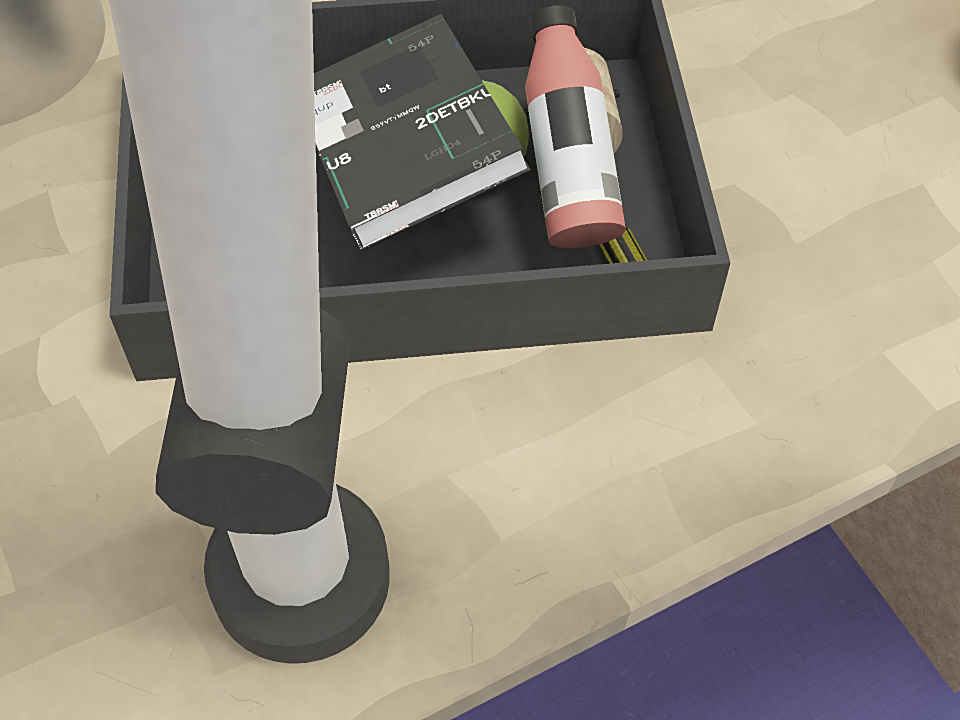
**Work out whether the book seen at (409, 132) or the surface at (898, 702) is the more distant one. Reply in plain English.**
Of the book seen at (409, 132) and the surface at (898, 702), the one sitting further away is the surface at (898, 702).

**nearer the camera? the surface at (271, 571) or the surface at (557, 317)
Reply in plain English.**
In the comparison between the surface at (271, 571) and the surface at (557, 317), the closer to the camera is the surface at (271, 571).

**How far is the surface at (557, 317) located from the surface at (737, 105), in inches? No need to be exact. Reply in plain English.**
The surface at (737, 105) lies at a distance from the surface at (557, 317) of about 10 inches.

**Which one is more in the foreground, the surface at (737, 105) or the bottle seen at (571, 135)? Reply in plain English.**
In the depth comparison of the surface at (737, 105) and the bottle seen at (571, 135), the closer one is the bottle seen at (571, 135).

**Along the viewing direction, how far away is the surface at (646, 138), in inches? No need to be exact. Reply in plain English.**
Along the camera's viewing axis, the surface at (646, 138) is 38 inches out.

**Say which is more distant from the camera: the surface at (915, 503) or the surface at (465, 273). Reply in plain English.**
Depth comparison of the surface at (915, 503) and the surface at (465, 273): the farther is the surface at (915, 503).

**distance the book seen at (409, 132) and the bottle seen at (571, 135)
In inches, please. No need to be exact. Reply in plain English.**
The direct distance between the book seen at (409, 132) and the bottle seen at (571, 135) works out to 4 inches.

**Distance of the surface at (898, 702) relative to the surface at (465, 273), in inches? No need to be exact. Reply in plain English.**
Between the surface at (465, 273) and the surface at (898, 702), the distance is 42 inches.

